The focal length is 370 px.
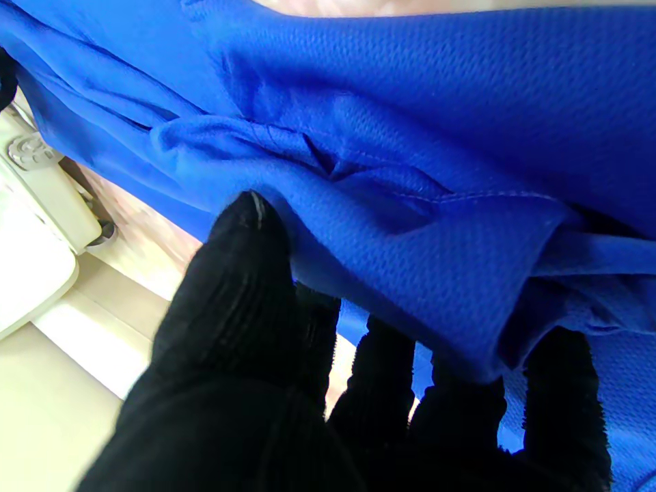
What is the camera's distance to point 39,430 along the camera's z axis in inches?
19.15

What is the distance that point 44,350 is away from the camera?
565 mm

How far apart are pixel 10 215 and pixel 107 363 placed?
0.357 metres

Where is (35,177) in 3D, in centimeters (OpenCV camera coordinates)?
(-37.5, -8.8, 48.3)

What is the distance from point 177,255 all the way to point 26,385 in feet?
0.991

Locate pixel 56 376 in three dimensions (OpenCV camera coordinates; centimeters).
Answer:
(-39.3, 18.8, 53.8)

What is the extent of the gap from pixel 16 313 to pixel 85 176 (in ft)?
0.871

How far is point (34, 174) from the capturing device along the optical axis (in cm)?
48.0

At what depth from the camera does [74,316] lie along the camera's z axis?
1.952 feet

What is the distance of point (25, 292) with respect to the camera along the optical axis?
0.606 metres

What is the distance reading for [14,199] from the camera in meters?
0.672

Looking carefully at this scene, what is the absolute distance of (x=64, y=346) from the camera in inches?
22.41

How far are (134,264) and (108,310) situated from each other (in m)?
0.083

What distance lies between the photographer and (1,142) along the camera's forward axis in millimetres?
471

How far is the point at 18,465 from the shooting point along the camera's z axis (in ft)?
1.504

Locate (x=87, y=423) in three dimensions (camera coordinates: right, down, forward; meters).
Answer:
(-0.321, 0.236, 0.495)
